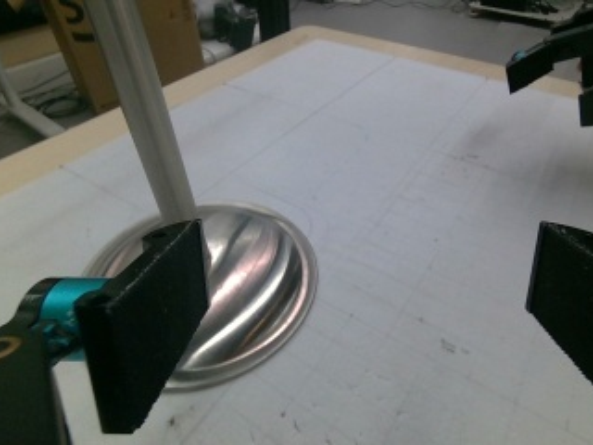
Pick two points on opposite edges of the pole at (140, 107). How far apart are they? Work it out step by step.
Actual span: about 1.7 cm
Endpoints: (125, 113), (164, 100)
Span in pixels = sqrt((164 - 125)^2 + (113 - 100)^2) = 41 px
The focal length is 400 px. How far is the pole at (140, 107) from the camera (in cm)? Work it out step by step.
Depth = focal length * actual span / span in pixels = 400 * 1.7 / 41 = 16.6 cm
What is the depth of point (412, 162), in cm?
35.7
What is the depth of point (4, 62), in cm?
200.2
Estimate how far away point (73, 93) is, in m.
1.84
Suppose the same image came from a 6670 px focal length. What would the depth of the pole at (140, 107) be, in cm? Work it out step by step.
Depth = focal length * actual span / span in pixels = 6670 * 1.7 / 41 = 276.6 cm
